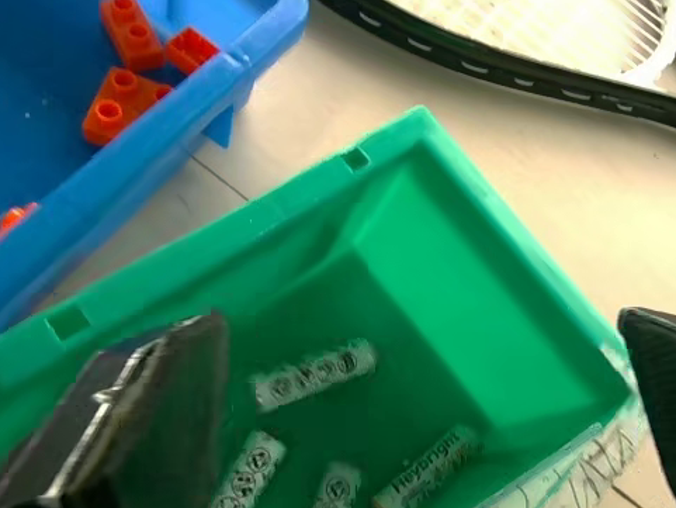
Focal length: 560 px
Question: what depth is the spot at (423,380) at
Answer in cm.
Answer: That's 22.1 cm.

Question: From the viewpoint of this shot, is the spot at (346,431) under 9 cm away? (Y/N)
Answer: N

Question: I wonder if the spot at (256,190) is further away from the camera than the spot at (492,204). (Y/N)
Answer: Y

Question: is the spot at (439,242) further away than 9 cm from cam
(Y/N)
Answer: Y

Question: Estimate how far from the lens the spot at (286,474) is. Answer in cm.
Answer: 19.5 cm.

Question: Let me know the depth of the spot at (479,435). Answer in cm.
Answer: It's roughly 21.5 cm from the lens.

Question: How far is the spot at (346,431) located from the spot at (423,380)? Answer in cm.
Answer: Around 3.8 cm.

